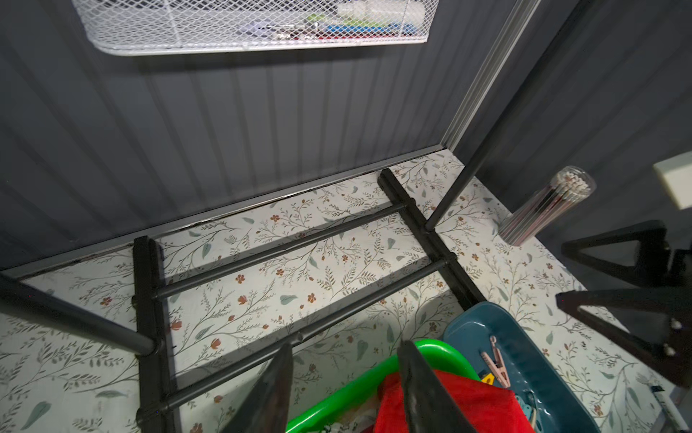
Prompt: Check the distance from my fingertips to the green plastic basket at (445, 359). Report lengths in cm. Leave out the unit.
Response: 34.2

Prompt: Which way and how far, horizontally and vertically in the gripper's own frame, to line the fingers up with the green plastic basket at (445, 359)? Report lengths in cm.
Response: right: 14.9; down: 25.6

